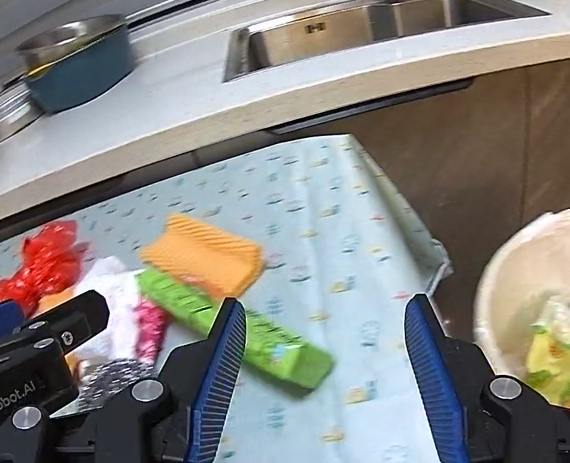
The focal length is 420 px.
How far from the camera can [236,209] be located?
1.497 ft

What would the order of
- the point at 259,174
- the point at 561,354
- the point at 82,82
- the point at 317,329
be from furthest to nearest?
the point at 82,82 > the point at 259,174 > the point at 561,354 > the point at 317,329

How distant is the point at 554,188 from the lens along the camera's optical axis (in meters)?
0.667

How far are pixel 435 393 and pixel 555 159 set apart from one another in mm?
714

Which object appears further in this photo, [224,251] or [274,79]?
[274,79]

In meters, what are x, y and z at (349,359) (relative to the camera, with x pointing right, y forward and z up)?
(0.042, 0.275, -0.087)

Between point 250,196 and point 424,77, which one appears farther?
point 424,77

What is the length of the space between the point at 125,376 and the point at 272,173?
302 millimetres

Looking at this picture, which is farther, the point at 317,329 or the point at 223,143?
the point at 223,143

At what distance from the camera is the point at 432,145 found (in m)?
0.590

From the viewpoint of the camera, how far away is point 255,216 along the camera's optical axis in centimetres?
43.6

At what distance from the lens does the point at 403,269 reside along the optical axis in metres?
0.325

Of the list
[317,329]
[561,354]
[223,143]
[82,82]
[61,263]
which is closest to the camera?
[317,329]

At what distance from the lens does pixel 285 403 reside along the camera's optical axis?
26.4 cm

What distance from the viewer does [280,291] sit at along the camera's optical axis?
343 millimetres

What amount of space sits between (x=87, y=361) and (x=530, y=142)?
681 millimetres

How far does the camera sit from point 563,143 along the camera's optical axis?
0.606m

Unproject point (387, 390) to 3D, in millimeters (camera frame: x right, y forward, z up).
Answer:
(63, 249, -101)

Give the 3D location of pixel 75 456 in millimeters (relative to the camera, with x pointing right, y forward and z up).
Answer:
(-43, 69, -45)

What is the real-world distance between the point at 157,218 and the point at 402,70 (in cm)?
35.7

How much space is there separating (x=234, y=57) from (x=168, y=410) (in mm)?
739

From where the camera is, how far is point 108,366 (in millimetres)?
271

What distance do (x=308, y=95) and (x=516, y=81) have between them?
0.317 meters
